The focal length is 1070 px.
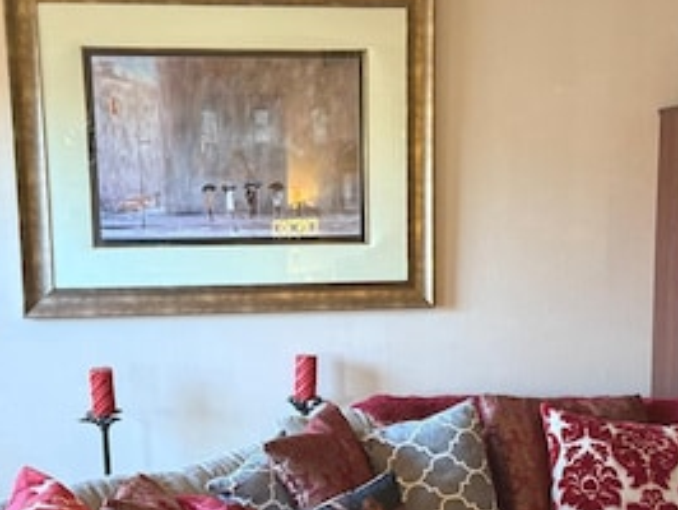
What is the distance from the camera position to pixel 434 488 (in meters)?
2.82

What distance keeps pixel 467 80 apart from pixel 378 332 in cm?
88

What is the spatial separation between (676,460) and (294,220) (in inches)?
55.0

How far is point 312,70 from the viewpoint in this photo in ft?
11.3

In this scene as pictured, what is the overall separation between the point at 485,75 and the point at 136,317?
1383mm

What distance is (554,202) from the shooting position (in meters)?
3.60

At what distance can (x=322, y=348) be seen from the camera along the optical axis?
3.53 meters

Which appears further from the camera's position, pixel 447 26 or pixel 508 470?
pixel 447 26

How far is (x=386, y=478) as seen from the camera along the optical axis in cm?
271

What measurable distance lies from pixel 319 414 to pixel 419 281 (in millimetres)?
765

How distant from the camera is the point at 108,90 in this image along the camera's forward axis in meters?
3.36

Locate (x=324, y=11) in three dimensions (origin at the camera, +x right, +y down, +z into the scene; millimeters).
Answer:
(-42, -764, 3447)

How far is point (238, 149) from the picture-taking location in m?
3.43

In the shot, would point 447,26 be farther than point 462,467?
Yes

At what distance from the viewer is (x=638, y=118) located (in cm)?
362

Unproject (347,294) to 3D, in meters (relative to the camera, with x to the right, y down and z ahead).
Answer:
(0.03, 0.13, 3.50)

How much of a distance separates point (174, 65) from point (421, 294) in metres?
1.08

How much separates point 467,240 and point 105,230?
1.18m

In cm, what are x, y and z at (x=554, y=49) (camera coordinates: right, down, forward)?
(71, -67, 357)

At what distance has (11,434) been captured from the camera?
3403mm
